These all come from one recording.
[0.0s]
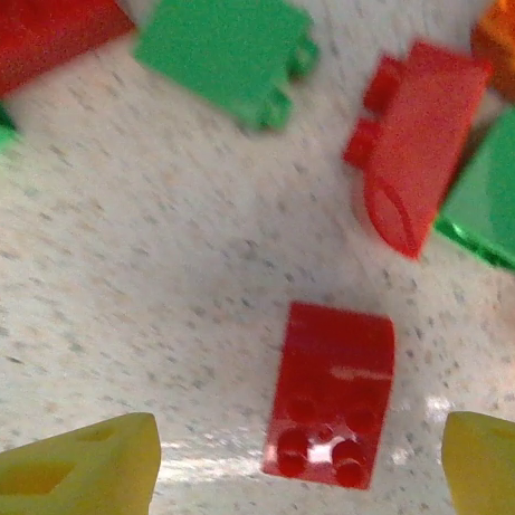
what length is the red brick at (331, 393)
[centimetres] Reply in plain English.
Probably 4.9 centimetres.
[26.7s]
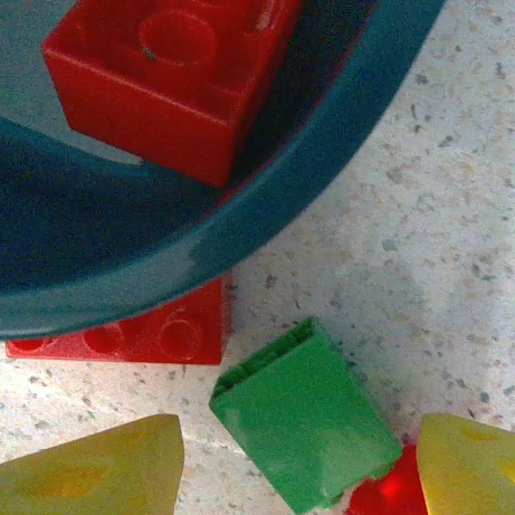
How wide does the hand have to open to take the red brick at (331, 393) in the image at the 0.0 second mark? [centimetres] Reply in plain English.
The red brick at (331, 393) in the image at the 0.0 second mark: about 3.1 centimetres.
